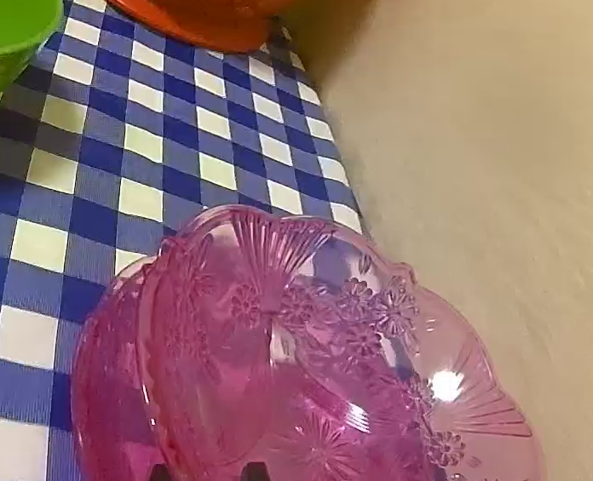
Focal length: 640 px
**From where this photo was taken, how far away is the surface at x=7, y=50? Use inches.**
9.9 inches from the camera.

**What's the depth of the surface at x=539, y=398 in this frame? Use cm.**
Looks like 34.2 centimetres.

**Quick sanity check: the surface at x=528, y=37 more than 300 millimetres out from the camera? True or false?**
True.

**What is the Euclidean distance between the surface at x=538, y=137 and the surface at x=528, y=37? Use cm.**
roughly 8.1 centimetres

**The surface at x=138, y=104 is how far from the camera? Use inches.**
That's 16.5 inches.

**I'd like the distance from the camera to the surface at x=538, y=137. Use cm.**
I'd estimate 39.3 centimetres.

